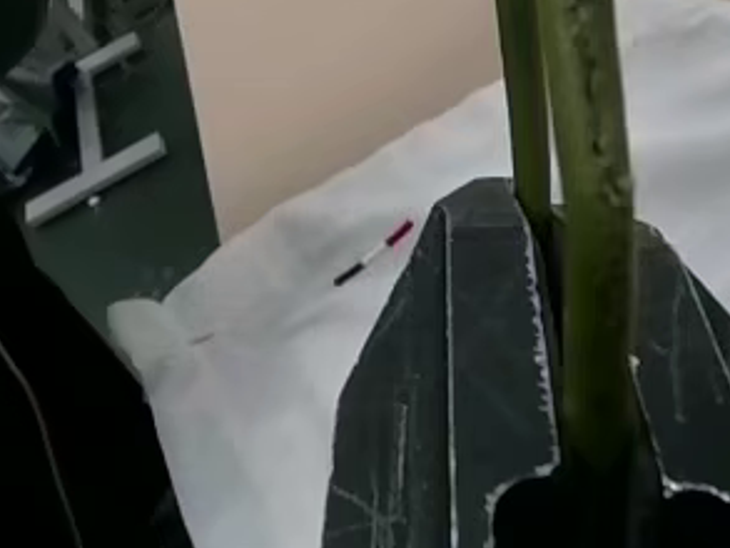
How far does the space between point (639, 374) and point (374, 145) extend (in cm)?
31.9

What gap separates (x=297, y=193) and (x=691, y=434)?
327 mm

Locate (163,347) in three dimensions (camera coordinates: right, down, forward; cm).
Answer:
(-6.6, 2.3, 33.8)

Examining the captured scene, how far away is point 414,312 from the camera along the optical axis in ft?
0.236

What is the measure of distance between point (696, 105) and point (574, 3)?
27.3cm

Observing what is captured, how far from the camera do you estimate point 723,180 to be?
0.943 ft

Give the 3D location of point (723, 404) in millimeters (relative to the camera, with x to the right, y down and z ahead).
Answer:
(24, 9, 64)

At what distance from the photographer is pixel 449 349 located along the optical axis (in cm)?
6.8

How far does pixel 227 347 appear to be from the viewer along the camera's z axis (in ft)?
1.105

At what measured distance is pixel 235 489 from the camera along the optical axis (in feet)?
0.973

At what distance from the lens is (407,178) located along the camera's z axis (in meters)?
0.356

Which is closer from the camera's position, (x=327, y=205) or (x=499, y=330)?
(x=499, y=330)

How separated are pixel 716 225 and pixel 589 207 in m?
0.234

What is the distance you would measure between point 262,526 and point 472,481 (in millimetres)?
234

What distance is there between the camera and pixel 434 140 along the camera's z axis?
361mm

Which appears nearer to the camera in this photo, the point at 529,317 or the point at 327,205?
the point at 529,317

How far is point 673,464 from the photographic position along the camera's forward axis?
6.0cm

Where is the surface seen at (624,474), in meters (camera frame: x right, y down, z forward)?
(0.017, 0.013, 0.064)

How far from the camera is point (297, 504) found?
28.7 cm

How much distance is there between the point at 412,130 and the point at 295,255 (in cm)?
6.6
